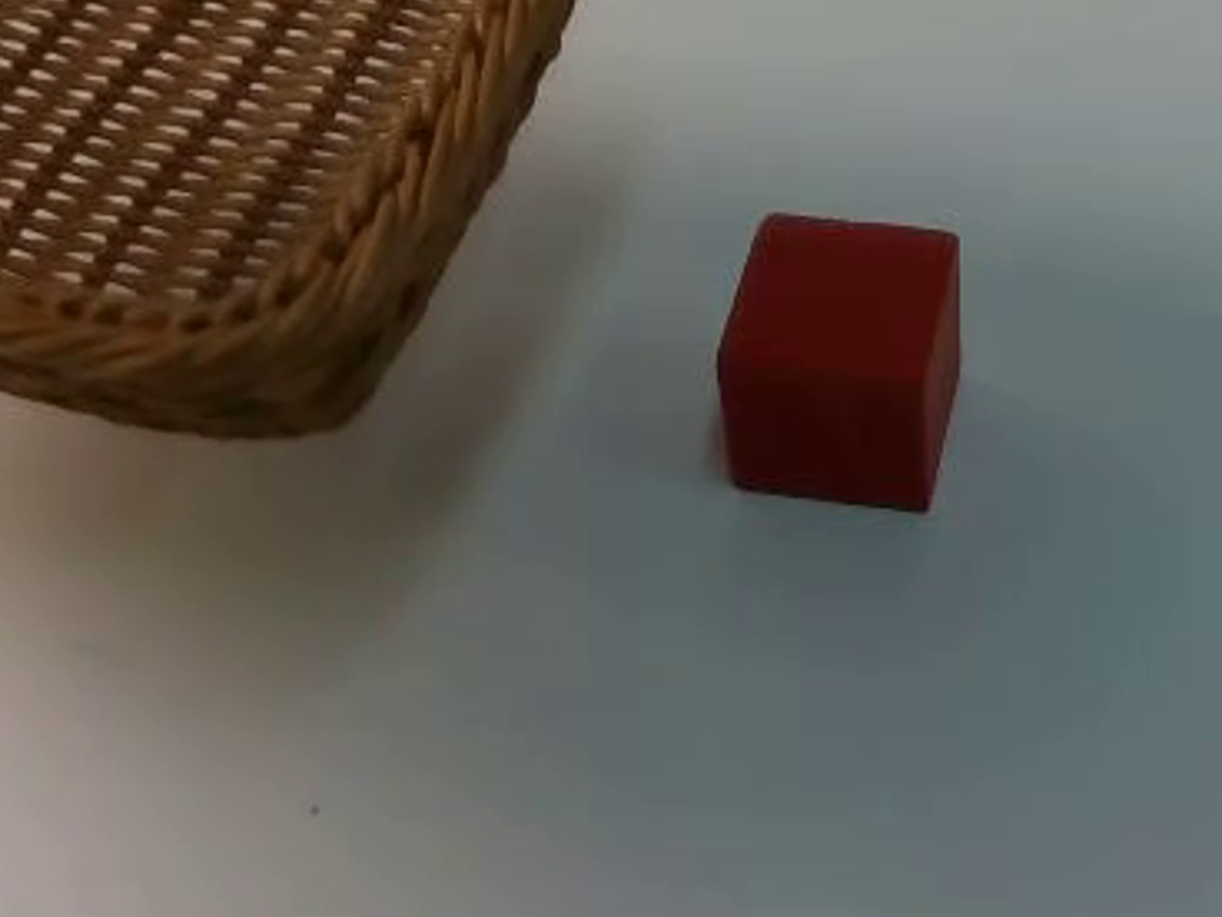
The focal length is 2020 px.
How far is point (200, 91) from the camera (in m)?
0.506
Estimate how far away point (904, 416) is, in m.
0.466
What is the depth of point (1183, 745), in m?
0.452
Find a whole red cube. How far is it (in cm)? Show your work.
Position in the image: (845, 360)
Edge pixels: (823, 498), (854, 224)
Span in the image = √((854 - 823)² + (498 - 224)²) = 276 px
Physical span ≈ 6.7 cm
Distance from the camera = focal length · physical span / span in the image = 2020 · 6.7 / 276 = 49.0 cm
